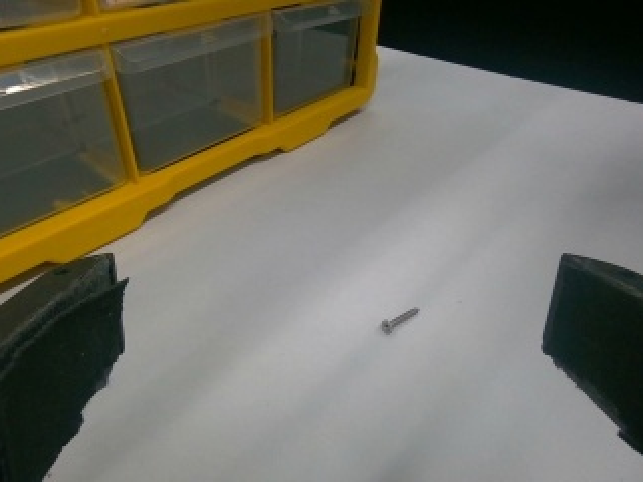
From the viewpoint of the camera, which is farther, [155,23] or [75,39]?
[155,23]

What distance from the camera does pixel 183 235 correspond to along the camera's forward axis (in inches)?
10.49

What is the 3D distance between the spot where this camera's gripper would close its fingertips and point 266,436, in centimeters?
9.3

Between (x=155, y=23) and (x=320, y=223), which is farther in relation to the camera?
(x=320, y=223)

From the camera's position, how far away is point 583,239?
0.929 ft

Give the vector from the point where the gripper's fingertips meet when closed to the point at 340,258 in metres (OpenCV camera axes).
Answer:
(0.009, 0.002, 0.144)

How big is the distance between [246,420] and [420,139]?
0.289 m

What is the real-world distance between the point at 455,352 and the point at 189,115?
0.216 m

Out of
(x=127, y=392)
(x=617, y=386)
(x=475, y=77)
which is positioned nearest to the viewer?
(x=617, y=386)

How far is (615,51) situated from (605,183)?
0.230m

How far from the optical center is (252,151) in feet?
1.077

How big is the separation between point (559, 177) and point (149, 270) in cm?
30.3

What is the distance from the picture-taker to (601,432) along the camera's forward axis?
7.14 inches

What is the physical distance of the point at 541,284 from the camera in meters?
0.249

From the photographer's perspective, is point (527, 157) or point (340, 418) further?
point (527, 157)

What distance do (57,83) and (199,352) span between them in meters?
0.142

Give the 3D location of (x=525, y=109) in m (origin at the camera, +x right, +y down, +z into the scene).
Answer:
(0.202, -0.131, 0.445)

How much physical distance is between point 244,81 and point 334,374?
0.706ft

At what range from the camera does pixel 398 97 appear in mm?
461

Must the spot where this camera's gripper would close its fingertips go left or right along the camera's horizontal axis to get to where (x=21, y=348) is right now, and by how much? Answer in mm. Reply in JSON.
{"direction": "left", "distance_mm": 46}

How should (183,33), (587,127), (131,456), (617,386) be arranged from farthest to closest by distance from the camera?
(587,127)
(183,33)
(131,456)
(617,386)

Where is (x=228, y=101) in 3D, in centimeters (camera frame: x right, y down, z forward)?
(-6.6, -9.9, 30.5)

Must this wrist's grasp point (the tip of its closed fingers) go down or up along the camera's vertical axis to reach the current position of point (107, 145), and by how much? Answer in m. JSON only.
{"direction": "up", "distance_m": 0.063}

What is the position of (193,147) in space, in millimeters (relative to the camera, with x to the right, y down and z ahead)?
(-88, -65, 297)

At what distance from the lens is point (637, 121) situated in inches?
17.04

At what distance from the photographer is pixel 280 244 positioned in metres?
0.265

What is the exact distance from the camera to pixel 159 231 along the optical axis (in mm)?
269
